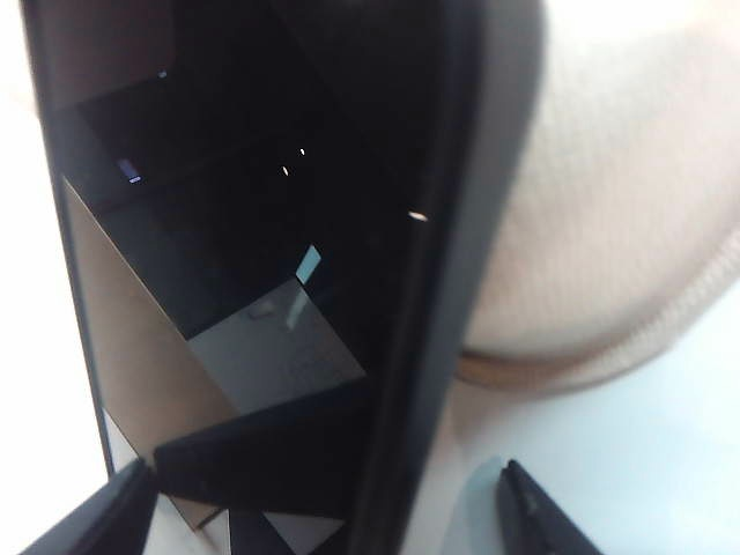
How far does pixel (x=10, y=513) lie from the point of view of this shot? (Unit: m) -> 0.213 m
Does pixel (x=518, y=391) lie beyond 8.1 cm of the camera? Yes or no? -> yes
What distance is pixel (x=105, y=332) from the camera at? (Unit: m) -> 0.176 m
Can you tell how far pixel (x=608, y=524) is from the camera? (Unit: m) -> 0.100 m
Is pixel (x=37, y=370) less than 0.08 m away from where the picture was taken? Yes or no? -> no
